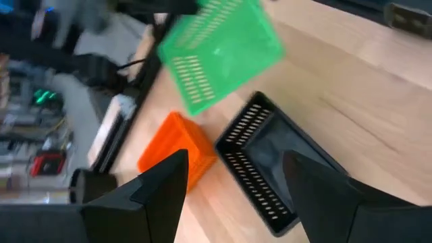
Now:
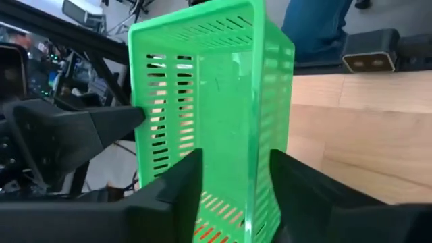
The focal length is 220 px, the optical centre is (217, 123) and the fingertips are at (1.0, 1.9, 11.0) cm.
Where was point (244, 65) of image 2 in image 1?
out of view
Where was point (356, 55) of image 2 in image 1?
[401, 6]
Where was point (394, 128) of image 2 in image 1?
[391, 92]
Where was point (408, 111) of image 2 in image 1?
[414, 82]
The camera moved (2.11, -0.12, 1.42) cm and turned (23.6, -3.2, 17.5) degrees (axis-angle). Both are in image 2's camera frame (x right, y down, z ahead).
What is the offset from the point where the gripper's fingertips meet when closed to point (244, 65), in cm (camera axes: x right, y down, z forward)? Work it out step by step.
Same point in image 1: out of view, so can't triangulate
Depth by eye ≈ 17.5 cm
Right of the camera = (x - centre x) * depth / focal length = (244 - 217) * 17.5 / 220 = 2.1 cm
Down from the camera = (y - centre y) * depth / focal length = (65 - 123) * 17.5 / 220 = -4.6 cm
Offset = (right, down, depth) - fingertips = (2.1, -4.6, 17.5) - (1.0, 1.9, 11.0) = (1.1, -6.5, 6.5) cm
Between the fingers? no
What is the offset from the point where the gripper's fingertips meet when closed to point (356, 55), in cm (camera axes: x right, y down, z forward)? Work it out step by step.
Same point in image 1: (401, 6)
Lens distortion: small
Corrected for the turn = (401, 6) rotated by (-23.6, 3.2, -17.5) degrees = (365, 59)
Shift in x = 365 - 356 = 9 px, too small to triangulate
Depth by eye ≈ 22.6 cm
Right of the camera ≈ 14.4 cm
Down from the camera ≈ -7.1 cm
Offset = (right, down, depth) - fingertips = (14.4, -7.1, 22.6) - (1.0, 1.9, 11.0) = (13.4, -9.0, 11.6) cm
Between the fingers? no
